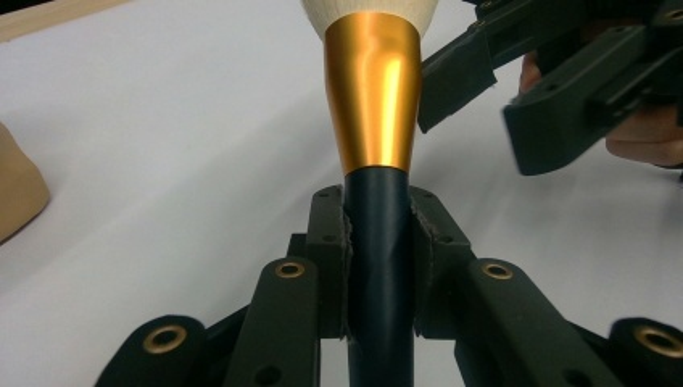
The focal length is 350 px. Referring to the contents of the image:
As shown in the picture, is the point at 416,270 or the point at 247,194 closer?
the point at 416,270

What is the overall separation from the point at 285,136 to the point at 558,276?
0.19 m

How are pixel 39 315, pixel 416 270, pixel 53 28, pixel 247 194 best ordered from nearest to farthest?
pixel 416 270 < pixel 39 315 < pixel 247 194 < pixel 53 28

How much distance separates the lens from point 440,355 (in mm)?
160

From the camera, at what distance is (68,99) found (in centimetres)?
24.6

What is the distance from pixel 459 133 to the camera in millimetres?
267

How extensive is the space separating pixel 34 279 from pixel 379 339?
17.6 cm

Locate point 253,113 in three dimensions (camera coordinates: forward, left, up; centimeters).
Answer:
(25.6, 6.3, 5.8)

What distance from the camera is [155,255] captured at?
0.18 metres

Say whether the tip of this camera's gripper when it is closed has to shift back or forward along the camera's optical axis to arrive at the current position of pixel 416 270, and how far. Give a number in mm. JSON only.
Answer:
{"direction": "back", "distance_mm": 36}

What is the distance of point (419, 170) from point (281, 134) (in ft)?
0.32

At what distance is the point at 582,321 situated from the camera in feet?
0.59

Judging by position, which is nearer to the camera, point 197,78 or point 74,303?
point 74,303

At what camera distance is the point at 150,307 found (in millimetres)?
160

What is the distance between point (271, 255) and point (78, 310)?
0.09m

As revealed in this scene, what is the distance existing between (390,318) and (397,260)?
0.47 inches

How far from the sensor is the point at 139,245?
0.588 feet

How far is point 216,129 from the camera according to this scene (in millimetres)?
241

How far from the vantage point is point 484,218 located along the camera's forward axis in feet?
0.71

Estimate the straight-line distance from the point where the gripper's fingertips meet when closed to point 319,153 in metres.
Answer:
0.13

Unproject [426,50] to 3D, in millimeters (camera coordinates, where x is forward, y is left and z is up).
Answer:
(345, -86, 141)

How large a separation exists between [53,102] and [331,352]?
25.4 centimetres

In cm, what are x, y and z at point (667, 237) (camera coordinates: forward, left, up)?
(22.2, -21.0, -2.9)

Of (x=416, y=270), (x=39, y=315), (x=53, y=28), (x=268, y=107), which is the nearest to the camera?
(x=416, y=270)

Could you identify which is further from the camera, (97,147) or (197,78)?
(197,78)

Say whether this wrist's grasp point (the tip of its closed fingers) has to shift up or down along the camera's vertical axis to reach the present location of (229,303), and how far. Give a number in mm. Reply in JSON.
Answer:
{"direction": "down", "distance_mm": 46}

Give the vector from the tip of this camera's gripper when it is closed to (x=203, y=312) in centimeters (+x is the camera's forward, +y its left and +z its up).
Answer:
(4.9, 7.4, -4.9)
